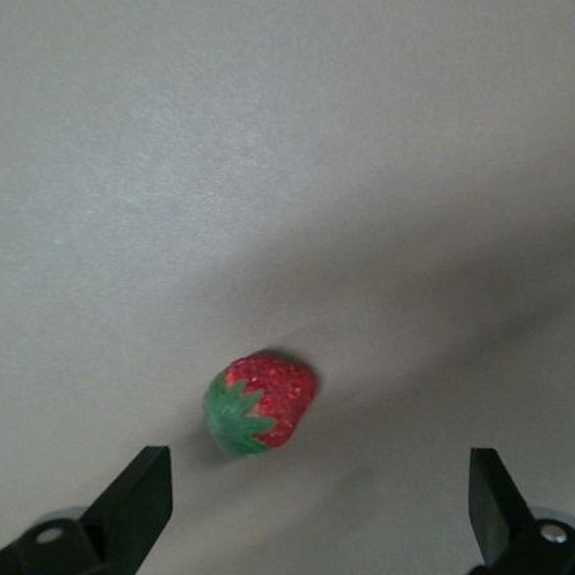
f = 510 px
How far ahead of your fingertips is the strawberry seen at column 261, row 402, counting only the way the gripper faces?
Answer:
approx. 0.3 in
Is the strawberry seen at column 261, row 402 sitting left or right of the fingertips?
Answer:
left
